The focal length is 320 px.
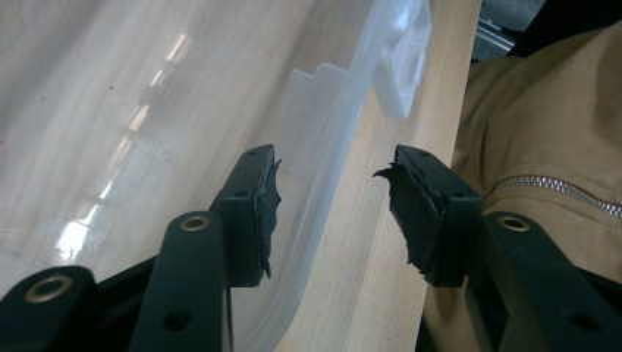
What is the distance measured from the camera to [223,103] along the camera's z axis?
7.67 inches

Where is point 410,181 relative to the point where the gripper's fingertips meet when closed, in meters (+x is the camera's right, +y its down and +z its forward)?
(0.025, 0.006, -0.012)

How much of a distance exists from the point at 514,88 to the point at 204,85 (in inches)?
9.85

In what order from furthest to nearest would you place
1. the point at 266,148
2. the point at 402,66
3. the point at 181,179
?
the point at 181,179 → the point at 402,66 → the point at 266,148

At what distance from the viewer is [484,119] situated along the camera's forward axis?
0.267m

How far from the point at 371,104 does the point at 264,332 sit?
15.5 cm

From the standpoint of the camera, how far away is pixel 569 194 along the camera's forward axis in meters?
0.183

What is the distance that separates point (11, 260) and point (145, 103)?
0.100 metres

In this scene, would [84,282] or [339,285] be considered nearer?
[84,282]

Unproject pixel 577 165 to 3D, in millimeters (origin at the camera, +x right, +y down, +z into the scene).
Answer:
(160, -7, 190)

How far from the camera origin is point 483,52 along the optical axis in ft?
3.745

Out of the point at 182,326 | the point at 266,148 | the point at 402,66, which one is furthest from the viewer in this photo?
the point at 402,66

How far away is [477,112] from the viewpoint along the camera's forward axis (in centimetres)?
27.0

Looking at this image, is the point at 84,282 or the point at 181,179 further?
the point at 181,179

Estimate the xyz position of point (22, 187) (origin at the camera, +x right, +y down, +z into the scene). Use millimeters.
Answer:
(-145, 5, 159)

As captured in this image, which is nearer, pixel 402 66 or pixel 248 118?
pixel 402 66

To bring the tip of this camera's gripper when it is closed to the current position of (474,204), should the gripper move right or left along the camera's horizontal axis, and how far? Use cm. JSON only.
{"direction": "right", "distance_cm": 3.5}

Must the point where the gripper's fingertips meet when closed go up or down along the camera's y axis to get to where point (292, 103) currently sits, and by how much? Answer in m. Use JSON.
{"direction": "up", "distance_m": 0.022}

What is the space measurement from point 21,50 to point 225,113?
116 mm

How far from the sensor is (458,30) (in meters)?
0.258

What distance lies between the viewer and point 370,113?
21.7 centimetres

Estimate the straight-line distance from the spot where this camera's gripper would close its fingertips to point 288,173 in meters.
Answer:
0.086

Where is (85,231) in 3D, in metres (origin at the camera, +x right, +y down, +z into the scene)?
(-0.114, 0.028, 0.160)

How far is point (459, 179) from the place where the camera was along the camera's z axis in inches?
3.39

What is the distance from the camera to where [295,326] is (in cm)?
16.9

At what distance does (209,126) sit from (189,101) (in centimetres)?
1.9

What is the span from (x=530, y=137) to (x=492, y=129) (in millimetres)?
40
